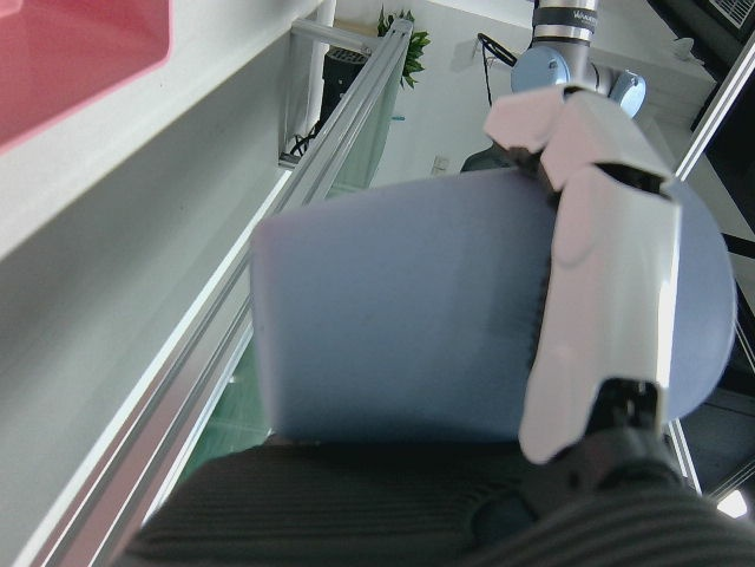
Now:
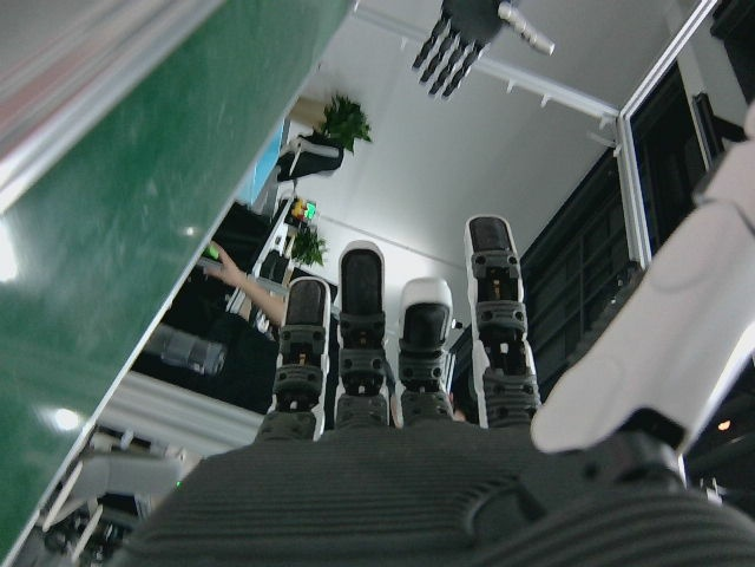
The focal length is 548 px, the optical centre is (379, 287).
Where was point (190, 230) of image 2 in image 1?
hidden
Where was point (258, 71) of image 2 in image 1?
hidden
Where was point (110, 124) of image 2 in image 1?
hidden
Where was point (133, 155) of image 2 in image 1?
hidden
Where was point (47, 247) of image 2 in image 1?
out of view
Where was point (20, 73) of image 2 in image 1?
[79, 513]
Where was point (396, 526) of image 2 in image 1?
on the gripper
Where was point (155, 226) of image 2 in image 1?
hidden
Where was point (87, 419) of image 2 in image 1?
out of view
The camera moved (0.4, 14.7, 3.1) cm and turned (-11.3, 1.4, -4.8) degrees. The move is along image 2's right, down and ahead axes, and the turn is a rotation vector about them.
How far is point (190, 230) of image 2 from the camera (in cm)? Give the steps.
In image 1: hidden, so can't triangulate
Estimated depth ≈ 49.5 cm
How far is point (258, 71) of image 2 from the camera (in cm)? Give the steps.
In image 1: hidden, so can't triangulate
Estimated depth ≈ 52.8 cm
